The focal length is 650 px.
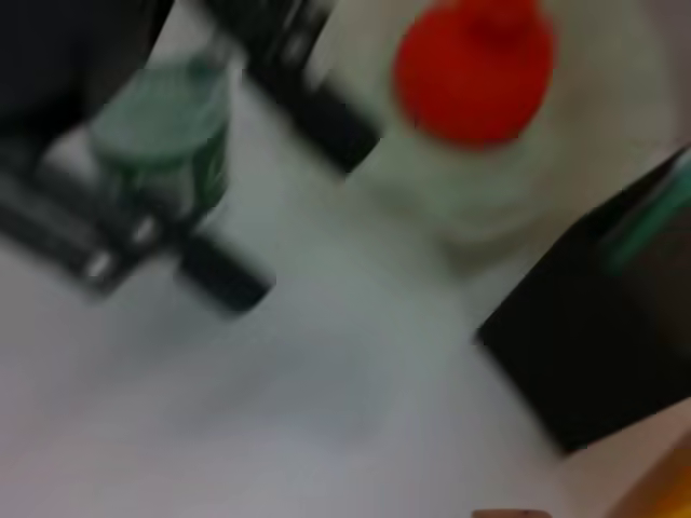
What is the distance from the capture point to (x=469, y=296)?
34.3cm

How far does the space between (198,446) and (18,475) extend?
0.235 ft

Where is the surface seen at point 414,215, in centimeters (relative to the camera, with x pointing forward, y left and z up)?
(35.9, -3.4, 2.5)

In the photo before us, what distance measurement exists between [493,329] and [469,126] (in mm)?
116

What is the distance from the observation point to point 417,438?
30.5 cm

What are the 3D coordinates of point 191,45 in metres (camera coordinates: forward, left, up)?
(0.386, 0.094, 0.126)

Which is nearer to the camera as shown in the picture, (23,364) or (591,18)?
(23,364)

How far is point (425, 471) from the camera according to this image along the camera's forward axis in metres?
0.30

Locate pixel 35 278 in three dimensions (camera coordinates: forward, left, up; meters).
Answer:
(0.310, 0.149, -0.009)

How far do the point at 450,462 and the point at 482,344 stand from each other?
0.194 feet

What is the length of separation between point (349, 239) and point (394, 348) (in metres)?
0.06

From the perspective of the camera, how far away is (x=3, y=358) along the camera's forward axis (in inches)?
11.43

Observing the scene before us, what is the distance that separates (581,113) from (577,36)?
4.8 cm

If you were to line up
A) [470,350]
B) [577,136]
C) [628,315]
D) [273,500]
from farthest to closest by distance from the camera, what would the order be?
[577,136] → [470,350] → [273,500] → [628,315]

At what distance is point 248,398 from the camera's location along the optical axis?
0.30 meters

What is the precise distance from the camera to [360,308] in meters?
0.33

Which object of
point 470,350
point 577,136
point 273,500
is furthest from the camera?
point 577,136

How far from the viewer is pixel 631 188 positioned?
0.818ft

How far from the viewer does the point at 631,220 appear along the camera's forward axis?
284 millimetres

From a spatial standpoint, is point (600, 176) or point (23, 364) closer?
point (23, 364)

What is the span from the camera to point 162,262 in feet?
1.05

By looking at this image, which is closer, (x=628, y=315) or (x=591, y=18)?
(x=628, y=315)

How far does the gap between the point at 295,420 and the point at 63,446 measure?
98 millimetres
